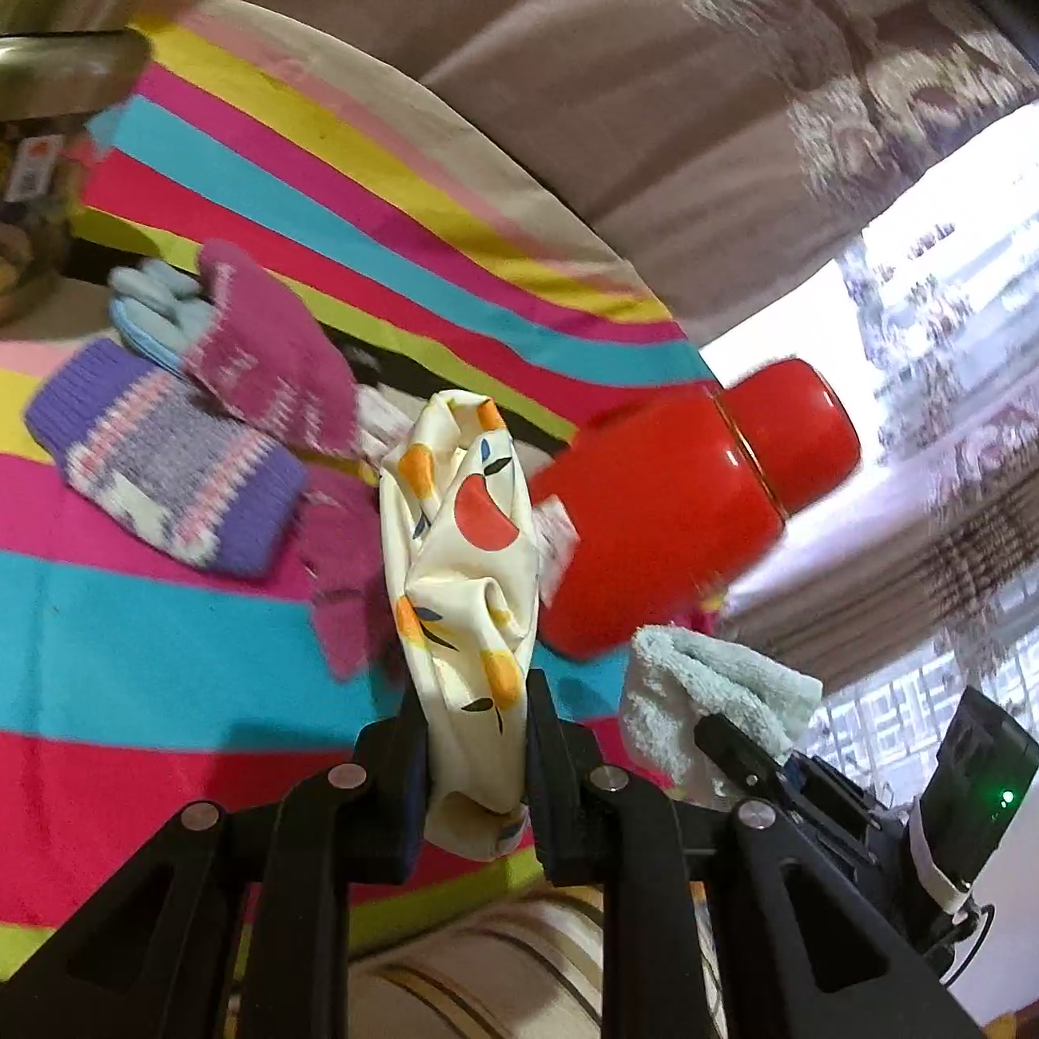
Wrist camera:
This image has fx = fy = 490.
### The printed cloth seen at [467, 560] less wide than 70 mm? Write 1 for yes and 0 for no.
1

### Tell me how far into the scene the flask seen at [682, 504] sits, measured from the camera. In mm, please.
About 237 mm.

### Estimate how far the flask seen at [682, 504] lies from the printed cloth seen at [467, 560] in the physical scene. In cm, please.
Best guess: 16.7 cm.

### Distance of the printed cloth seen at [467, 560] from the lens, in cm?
The printed cloth seen at [467, 560] sits about 11.4 cm away.

